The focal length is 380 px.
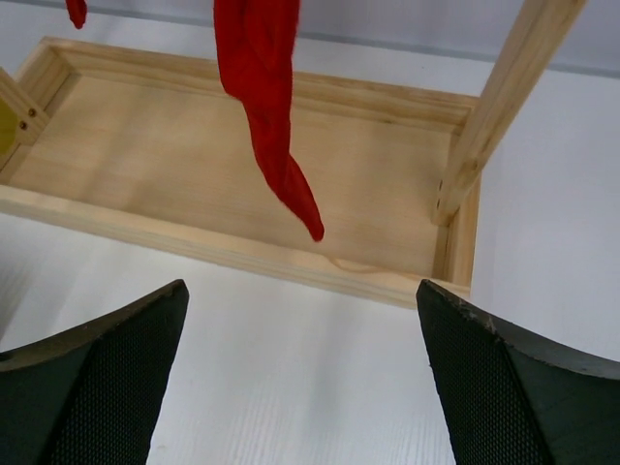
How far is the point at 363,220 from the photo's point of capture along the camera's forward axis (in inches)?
16.11

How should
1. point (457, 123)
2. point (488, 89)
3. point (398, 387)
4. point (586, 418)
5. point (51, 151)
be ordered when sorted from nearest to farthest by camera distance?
1. point (586, 418)
2. point (488, 89)
3. point (398, 387)
4. point (457, 123)
5. point (51, 151)

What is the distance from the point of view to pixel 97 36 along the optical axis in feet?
1.894

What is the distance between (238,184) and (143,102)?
0.194 m

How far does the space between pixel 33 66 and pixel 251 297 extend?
1.368ft

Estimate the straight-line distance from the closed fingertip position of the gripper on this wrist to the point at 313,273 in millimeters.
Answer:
200

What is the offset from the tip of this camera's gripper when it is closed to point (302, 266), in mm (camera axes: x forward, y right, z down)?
(192, -3, 8)

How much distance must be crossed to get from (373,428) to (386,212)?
0.212 m

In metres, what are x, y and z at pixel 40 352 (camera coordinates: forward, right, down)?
(0.079, -0.057, 0.024)

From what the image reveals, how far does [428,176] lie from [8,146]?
510mm

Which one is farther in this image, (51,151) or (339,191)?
(51,151)

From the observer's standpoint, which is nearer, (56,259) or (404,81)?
(56,259)

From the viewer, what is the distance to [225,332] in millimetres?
370

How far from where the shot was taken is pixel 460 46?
1.729 ft

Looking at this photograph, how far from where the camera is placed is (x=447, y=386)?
0.119 m

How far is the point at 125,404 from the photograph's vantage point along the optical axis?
0.324ft

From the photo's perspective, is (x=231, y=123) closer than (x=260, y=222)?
No

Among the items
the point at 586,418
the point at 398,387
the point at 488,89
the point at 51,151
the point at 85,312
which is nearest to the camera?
the point at 586,418

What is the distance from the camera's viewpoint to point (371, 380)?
34.4 cm

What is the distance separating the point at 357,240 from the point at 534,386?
32.6 centimetres

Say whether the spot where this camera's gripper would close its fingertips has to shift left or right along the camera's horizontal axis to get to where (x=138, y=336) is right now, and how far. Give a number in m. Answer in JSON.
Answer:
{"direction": "left", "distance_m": 0.044}

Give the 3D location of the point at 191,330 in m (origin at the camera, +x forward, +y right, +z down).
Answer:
(0.373, -0.117, 0.094)

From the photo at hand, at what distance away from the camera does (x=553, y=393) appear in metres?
0.068

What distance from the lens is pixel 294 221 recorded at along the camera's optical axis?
41.4 cm

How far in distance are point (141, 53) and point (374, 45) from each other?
318 mm

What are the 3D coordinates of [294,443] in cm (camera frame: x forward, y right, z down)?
(32.6, -1.3, 17.9)

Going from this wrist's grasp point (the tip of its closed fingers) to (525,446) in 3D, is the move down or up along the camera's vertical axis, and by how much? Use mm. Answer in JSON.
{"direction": "down", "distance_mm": 23}
